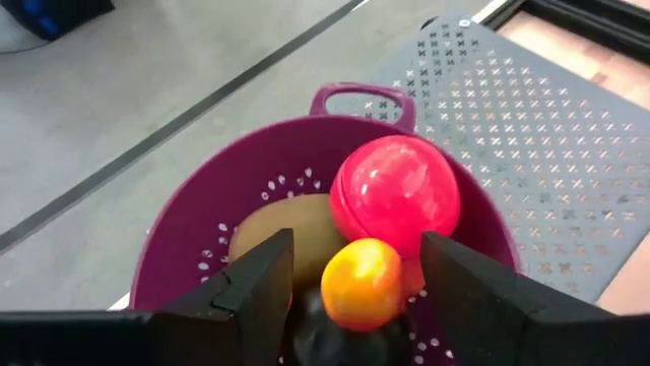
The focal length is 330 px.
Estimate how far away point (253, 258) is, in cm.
8.2
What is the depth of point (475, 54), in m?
0.27
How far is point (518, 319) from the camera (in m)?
0.06
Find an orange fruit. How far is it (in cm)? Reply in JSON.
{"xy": [362, 285], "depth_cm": 10.7}
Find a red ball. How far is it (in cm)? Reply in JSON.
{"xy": [395, 193], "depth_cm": 12.5}
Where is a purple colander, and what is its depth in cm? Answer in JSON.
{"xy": [254, 153], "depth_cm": 16.6}
